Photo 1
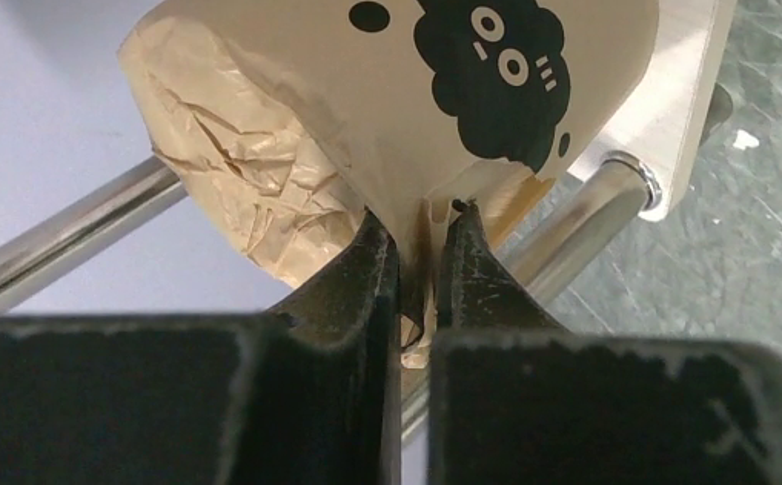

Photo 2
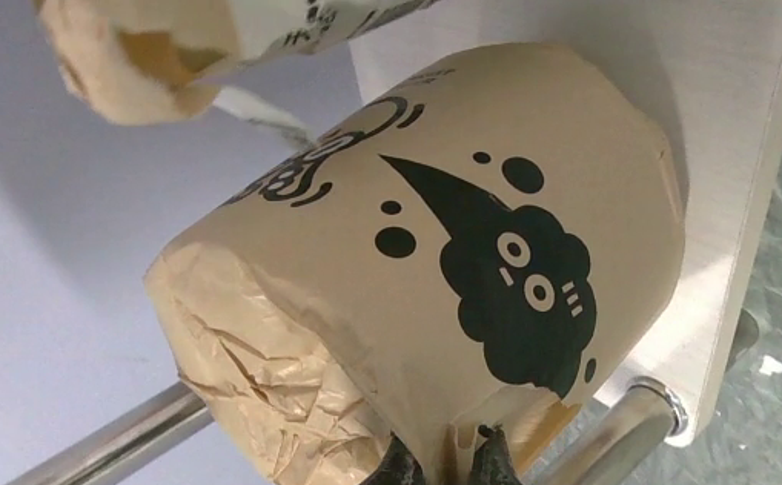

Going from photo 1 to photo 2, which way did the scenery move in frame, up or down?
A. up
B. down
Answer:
B. down
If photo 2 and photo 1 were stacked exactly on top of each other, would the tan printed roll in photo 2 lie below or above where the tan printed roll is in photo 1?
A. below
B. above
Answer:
A. below
